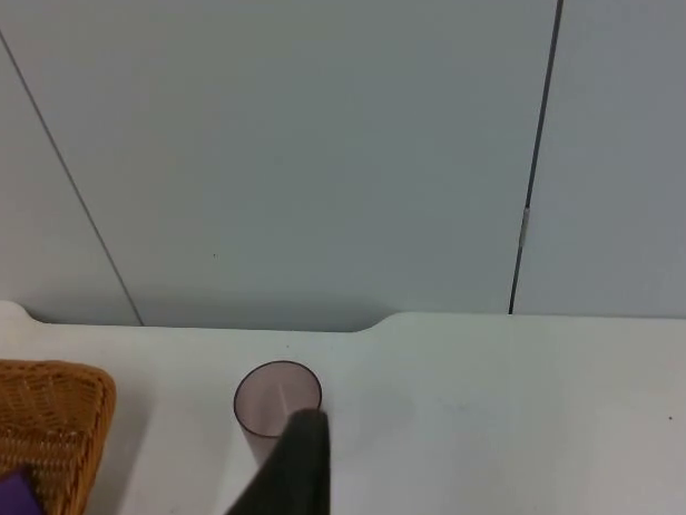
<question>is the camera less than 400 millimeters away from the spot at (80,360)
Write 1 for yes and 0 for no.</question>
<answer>0</answer>
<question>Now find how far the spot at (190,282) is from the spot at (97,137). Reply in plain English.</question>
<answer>Straight line: 192 millimeters.</answer>
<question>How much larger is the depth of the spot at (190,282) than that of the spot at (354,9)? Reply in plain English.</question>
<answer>Depth difference is 246 millimeters.</answer>
